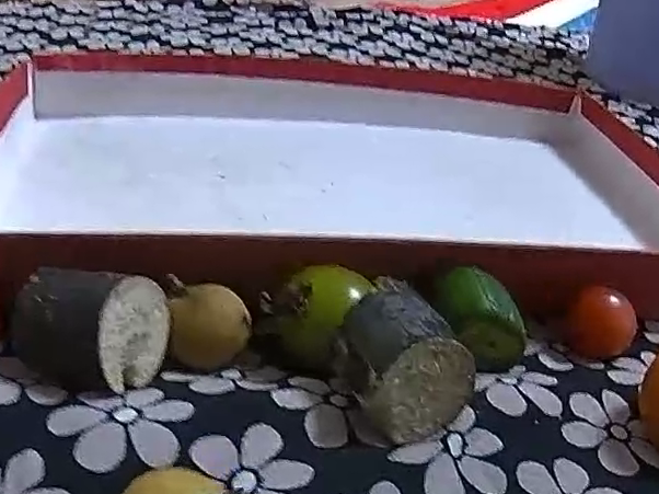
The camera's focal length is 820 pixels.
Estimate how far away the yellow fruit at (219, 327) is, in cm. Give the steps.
True size ≈ 2.4 cm
Endpoints: (171, 327), (251, 327)
Apparent size = 251 - 171 = 80 px
Depth = focal length · true size / apparent size = 820 · 2.4 / 80 = 24.6 cm
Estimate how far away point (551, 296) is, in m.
0.28
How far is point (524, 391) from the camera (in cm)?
24.4
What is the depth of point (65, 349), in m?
0.23
